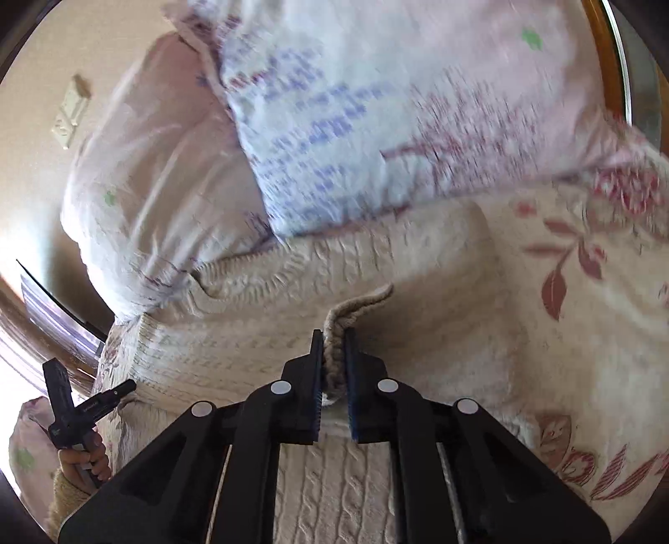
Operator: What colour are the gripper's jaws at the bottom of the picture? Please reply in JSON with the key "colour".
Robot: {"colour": "black"}
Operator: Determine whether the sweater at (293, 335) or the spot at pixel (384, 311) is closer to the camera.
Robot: The spot at pixel (384, 311) is in front.
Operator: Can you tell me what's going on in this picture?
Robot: A gripper is pinching part of a cream cable-knit garment laid out on a bed with floral bedding and pillows, while a hand holding another black gripper shows at the left.
